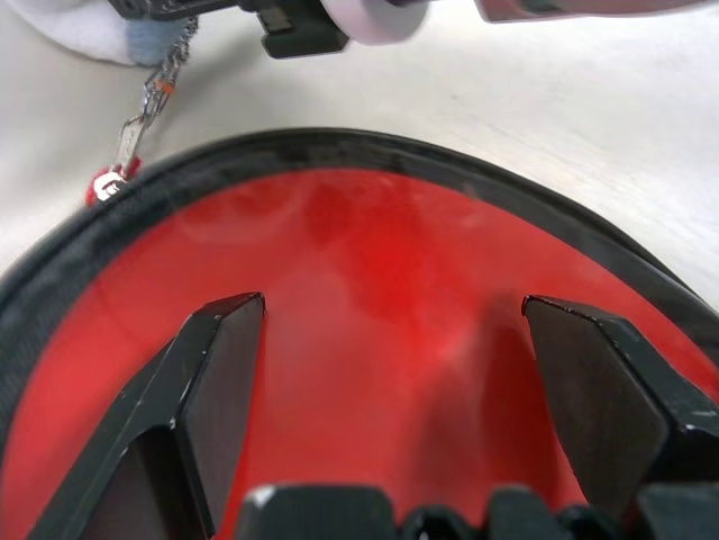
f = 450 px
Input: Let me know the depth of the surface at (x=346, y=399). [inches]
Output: ~3.9 in.
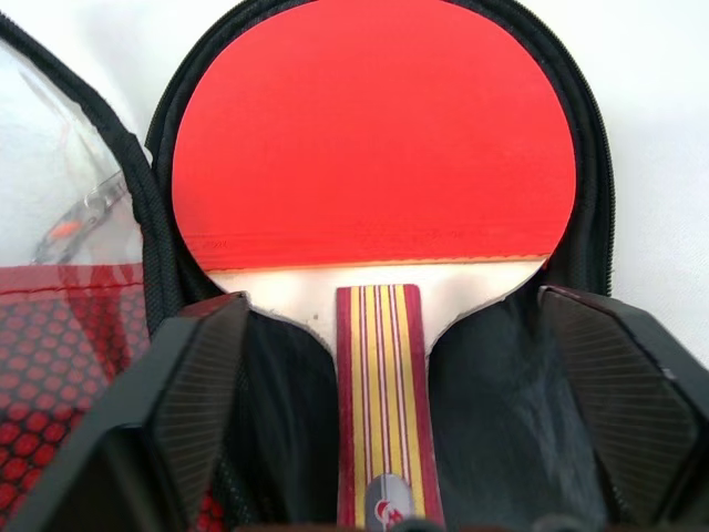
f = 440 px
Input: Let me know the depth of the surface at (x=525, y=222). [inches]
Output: ~5.8 in.
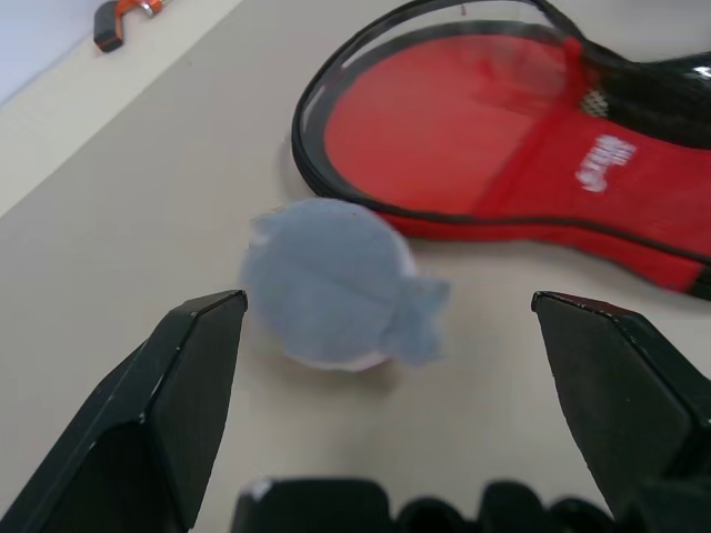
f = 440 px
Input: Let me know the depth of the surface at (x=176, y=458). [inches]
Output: ~2.5 in.
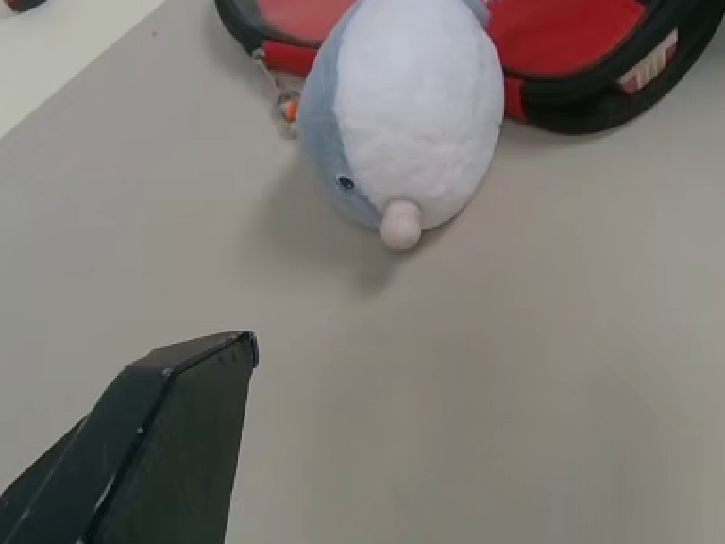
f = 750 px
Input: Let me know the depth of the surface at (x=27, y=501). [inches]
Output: ~2.6 in.
